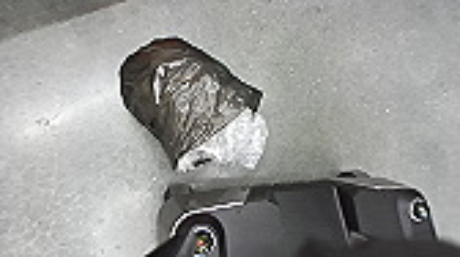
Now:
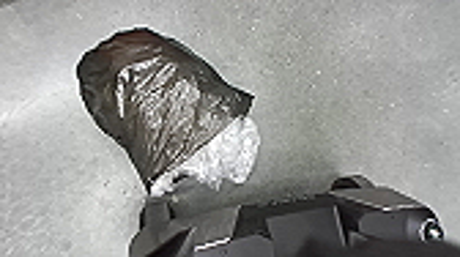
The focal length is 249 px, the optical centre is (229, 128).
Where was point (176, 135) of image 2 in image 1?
[200, 118]
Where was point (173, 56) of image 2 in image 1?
[199, 57]
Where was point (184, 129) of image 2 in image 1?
[206, 114]
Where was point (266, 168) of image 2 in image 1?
[273, 162]
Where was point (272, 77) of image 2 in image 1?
[278, 83]
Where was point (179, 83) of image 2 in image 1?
[203, 77]
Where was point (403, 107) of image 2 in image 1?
[398, 113]
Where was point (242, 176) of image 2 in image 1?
[252, 163]
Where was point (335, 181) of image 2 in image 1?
[336, 176]
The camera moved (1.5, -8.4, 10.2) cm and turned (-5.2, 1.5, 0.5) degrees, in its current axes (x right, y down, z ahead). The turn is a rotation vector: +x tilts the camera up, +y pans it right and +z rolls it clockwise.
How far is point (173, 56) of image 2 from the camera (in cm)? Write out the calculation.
Match in image 1: (199, 57)
Lens distortion: small
Corrected for the turn = (199, 57) rotated by (5.2, -1.5, -0.5) degrees = (191, 32)
Shift in y = 32 - 56 = -24 px
Pixels from centre = 32 - 128 = -96 px
Depth = (focal length × move down - pixels from centre × move ahead) / shift = (249 × (-8.4) - (-96) × 10.2) / (-24) = (-2091.6 - (-979.2)) / (-24) = -1112.4 / (-24) = 46.4 cm
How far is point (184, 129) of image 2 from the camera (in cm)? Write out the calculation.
Match in image 1: (206, 114)
Lens distortion: small
Corrected for the turn = (206, 114) rotated by (5.2, -1.5, -0.5) degrees = (199, 91)
Shift in y = 91 - 129 = -38 px
Pixels from centre = 91 - 128 = -37 px
Depth = (focal length × move down - pixels from centre × move ahead) / shift = (249 × (-8.4) - (-37) × 10.2) / (-38) = (-2091.6 - (-377.4)) / (-38) = -1714.2 / (-38) = 45.1 cm
